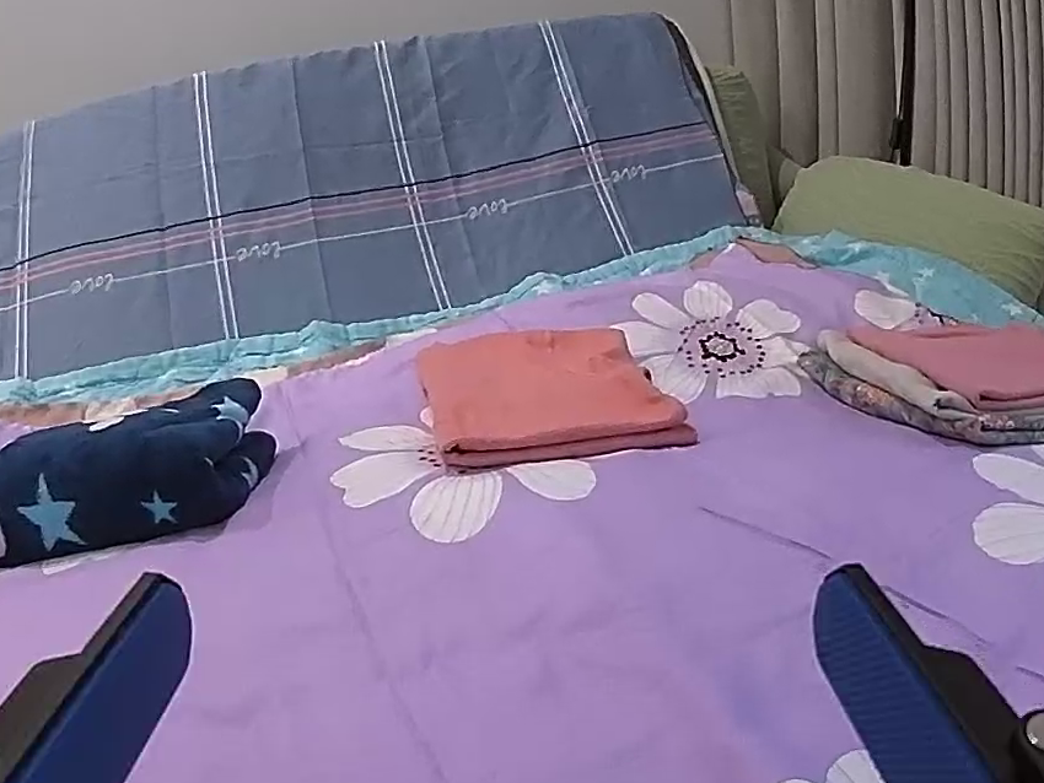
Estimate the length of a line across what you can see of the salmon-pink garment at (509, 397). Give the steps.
Real span ≈ 18.7 cm
Edge pixels: (430, 407), (649, 381)
Apparent span = √((649 − 430)² + (407 − 381)²) = 221 px
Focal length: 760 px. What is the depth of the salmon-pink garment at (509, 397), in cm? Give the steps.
Distance from the camera = focal length × real span ÷ apparent span = 760 × 18.7 ÷ 221 = 64.3 cm
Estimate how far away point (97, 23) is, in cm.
113.8
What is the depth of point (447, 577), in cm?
42.4
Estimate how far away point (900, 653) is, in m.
0.08
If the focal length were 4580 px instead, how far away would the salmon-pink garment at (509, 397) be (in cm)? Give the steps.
Distance from the camera = focal length × real span ÷ apparent span = 4580 × 18.7 ÷ 221 = 387.5 cm
